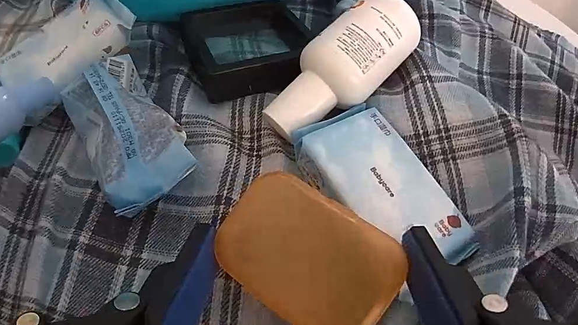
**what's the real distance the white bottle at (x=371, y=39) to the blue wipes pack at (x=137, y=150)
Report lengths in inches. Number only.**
4.4

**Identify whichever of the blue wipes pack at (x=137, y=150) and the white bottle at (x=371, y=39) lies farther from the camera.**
white bottle

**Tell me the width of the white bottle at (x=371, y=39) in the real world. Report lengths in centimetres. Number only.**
3.7

